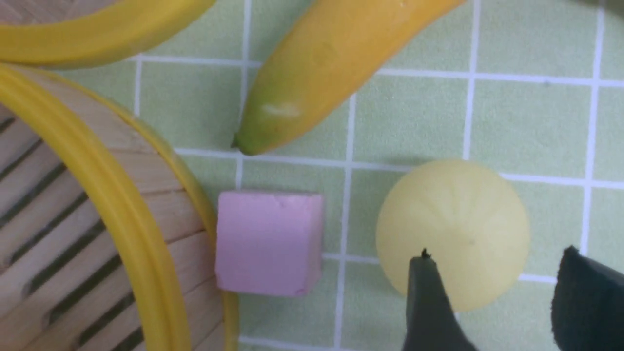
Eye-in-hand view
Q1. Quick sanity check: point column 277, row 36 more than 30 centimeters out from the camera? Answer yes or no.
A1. No

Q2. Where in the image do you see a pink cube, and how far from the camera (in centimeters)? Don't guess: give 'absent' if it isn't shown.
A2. column 269, row 242, 16.0 centimeters

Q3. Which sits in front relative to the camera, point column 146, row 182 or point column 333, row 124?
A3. point column 146, row 182

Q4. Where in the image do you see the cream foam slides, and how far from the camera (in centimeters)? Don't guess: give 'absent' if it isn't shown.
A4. absent

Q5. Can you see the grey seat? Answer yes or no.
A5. No

